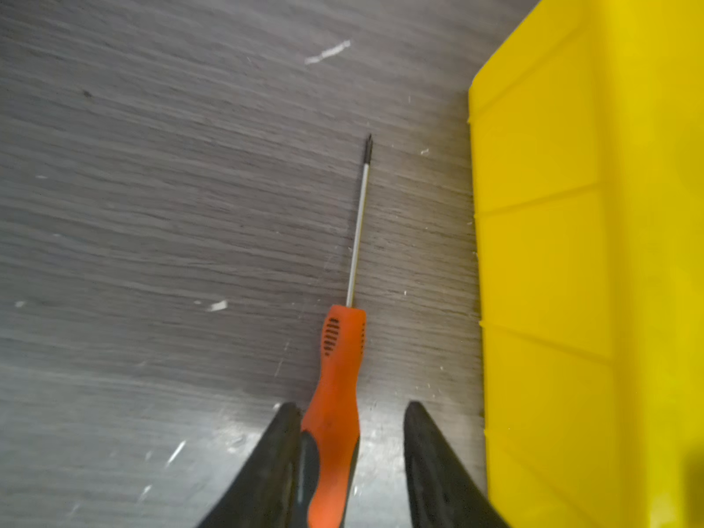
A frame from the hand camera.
Prompt: Is point 518,183 nearer to the camera than point 386,154, or the other way round?
Response: point 518,183

Prompt: is point 375,26 nearer to camera compared to point 628,143
Response: no

Prompt: How much larger is the depth of point 493,123 than that of point 246,465, in mm?
Response: 59

Prompt: Find the depth of point 592,342. [mm]
Response: 86

Prompt: Can you estimate how far point 375,26 is from point 493,123, in mm?
Response: 70

